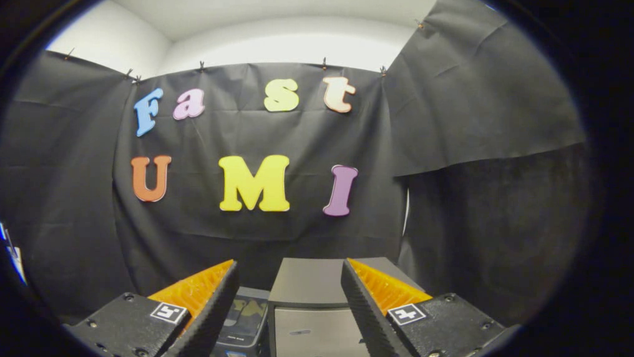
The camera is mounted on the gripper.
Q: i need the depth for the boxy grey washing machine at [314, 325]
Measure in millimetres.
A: 371 millimetres
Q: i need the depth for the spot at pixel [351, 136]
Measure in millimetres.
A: 1044 millimetres
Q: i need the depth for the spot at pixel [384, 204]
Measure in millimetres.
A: 997 millimetres
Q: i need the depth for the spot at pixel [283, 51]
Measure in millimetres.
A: 1063 millimetres
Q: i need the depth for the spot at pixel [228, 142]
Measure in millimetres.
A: 967 millimetres
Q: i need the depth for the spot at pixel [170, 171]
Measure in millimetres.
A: 929 millimetres
